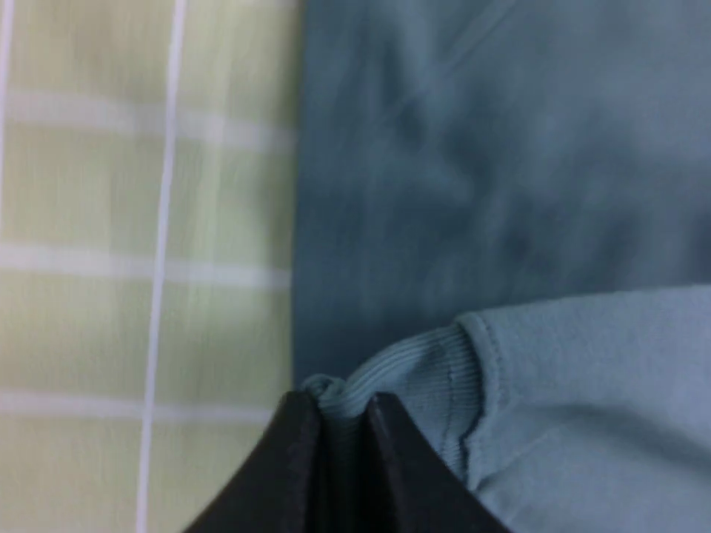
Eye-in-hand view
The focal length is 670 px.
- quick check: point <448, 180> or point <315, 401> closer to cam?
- Point <315, 401> is nearer the lens.
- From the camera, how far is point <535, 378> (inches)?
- Looks like 7.8 inches.
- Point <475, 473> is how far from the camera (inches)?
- 7.9 inches, roughly.
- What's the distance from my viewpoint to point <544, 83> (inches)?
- I'd say 7.9 inches.
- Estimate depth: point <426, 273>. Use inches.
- 7.8 inches from the camera.
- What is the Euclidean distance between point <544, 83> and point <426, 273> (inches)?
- My estimate is 2.6 inches.
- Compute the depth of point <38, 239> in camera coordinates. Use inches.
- That's 7.3 inches.
